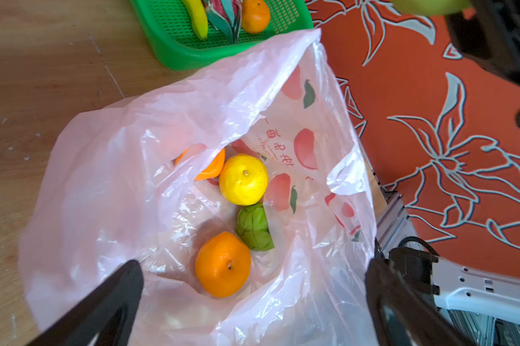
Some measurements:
Which half of the photo, right or left, would you crop off to get rid of the part of the green basket near [181, 51]? -> Left
Would it be wrong to say the part of the green basket near [181, 51] is in the left half of the picture? -> No
